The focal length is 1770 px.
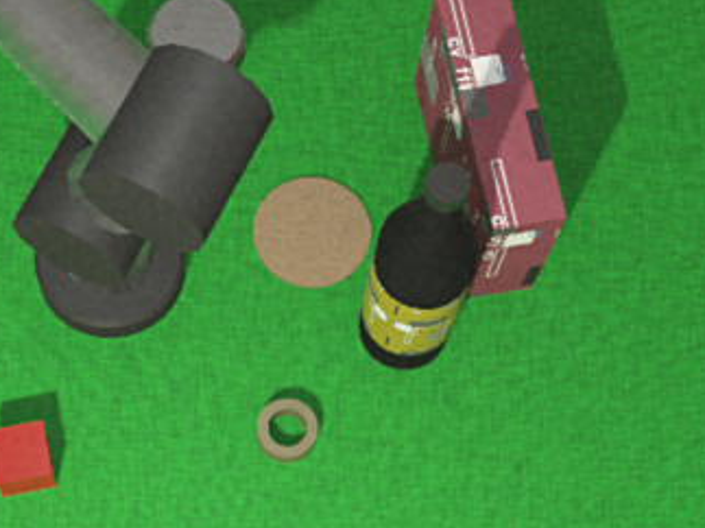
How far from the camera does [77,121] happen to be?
4.018 ft

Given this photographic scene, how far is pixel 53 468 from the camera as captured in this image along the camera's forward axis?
1.423 metres

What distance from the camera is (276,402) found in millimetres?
1437

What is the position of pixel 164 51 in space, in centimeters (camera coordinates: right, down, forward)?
(-12.5, -14.1, 118.0)

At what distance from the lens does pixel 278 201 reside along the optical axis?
1.517m

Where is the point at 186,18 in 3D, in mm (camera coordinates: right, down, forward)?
(-144, -212, 1539)

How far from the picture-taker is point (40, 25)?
125.1 centimetres

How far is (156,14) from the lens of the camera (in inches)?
60.60

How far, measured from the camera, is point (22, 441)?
1.384m

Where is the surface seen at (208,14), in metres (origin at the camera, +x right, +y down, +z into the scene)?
(-0.125, -0.216, 1.542)

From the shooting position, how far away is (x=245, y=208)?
1517 mm

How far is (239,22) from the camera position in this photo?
5.056ft
